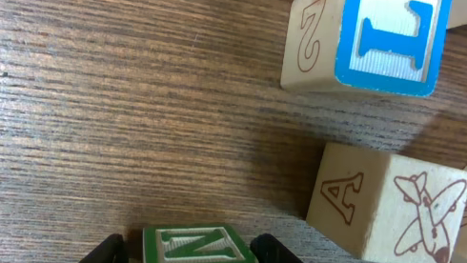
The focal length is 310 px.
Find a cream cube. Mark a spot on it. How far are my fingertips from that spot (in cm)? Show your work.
Where the fingertips would meet: pixel (193, 250), depth ~ 9.5 cm
Cream cube: pixel (388, 201), depth ~ 8.3 cm
Ahead = object depth - fingertip depth = 8.3 - 9.5 = -1.2 cm
Right of the fingertips ~ 5.3 cm
Down from the fingertips ~ -1.7 cm
Total distance = sqrt(ahead**2 + right**2 + down**2) = sqrt((-1.2)**2 + 5.3**2 + (-1.7)**2) = 5.7 cm
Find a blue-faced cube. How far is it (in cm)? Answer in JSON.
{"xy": [369, 17], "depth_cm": 7.6}
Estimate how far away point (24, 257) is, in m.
0.100
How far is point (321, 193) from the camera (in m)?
0.106
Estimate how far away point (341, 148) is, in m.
0.100
